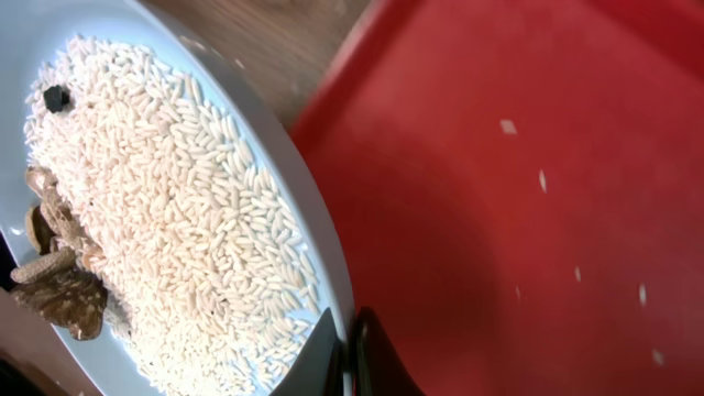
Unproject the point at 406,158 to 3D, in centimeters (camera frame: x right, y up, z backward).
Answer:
(2.8, 2.1, -18.7)

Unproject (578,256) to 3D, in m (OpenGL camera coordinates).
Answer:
(0.111, -0.029, -0.174)

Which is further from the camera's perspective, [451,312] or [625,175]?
[451,312]

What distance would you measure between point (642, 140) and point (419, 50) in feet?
0.36

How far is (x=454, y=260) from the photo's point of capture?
0.19 m

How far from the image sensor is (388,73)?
0.593ft

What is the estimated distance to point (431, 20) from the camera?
0.17 m

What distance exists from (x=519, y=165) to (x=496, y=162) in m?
0.01

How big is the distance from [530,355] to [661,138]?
0.12 metres

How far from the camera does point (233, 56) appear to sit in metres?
0.20

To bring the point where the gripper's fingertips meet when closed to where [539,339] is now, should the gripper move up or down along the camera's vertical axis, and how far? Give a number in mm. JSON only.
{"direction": "down", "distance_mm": 40}

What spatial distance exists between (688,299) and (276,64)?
235 mm

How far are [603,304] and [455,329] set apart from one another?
0.07 metres

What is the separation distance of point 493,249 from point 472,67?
0.299 feet

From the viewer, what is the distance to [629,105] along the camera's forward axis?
15.7 cm

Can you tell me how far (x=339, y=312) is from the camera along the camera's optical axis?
7.8 centimetres

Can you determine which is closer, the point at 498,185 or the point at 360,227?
the point at 498,185

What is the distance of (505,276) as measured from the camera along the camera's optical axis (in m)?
0.18

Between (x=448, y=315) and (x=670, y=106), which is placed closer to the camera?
(x=670, y=106)

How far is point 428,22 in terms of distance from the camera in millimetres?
172

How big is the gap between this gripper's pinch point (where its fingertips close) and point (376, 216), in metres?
0.10

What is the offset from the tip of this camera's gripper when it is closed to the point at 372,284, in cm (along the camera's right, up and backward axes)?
(1.2, -1.5, -10.9)

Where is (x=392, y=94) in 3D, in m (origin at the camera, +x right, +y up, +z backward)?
(0.020, 0.053, -0.182)

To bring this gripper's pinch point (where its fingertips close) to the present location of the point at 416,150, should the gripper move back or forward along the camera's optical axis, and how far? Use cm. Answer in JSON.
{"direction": "forward", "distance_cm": 8.9}

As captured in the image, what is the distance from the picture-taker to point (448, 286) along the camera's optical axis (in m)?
0.19
